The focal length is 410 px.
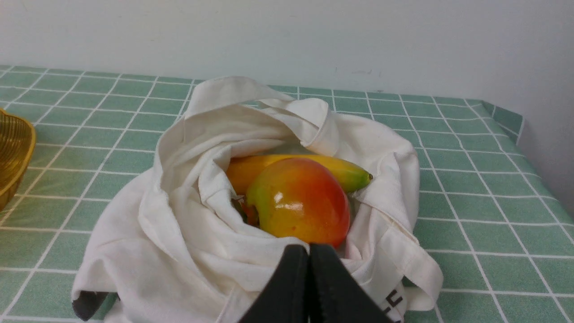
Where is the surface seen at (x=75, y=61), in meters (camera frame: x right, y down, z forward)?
(-0.300, -0.146, 0.557)

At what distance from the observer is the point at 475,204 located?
1.341 feet

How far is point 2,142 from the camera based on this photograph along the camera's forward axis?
38.6 cm

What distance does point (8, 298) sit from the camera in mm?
273

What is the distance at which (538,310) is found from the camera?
0.308 metres

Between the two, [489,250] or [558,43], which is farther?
[558,43]

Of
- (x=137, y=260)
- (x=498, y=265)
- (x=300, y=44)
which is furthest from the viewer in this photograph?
(x=300, y=44)

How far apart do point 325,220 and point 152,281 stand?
118 mm

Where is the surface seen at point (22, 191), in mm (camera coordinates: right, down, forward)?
(-241, 20, 360)

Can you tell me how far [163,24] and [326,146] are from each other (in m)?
0.310

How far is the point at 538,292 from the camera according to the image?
323 mm

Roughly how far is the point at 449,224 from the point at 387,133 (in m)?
0.105

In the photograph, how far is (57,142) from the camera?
1.391 feet

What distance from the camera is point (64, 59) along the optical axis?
1.822 ft

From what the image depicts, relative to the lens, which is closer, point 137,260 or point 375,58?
point 137,260

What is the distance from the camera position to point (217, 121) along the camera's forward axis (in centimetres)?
33.8

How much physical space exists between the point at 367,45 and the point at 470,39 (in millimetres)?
137

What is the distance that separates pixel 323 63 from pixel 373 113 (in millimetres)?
99

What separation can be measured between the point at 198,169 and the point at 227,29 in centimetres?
28.8

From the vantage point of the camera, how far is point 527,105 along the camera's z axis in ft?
1.992

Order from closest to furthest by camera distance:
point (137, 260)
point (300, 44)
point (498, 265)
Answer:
point (137, 260)
point (498, 265)
point (300, 44)

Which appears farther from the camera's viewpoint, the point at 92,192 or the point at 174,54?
the point at 174,54

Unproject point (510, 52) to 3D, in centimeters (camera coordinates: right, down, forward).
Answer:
(29.2, -15.8, 55.7)
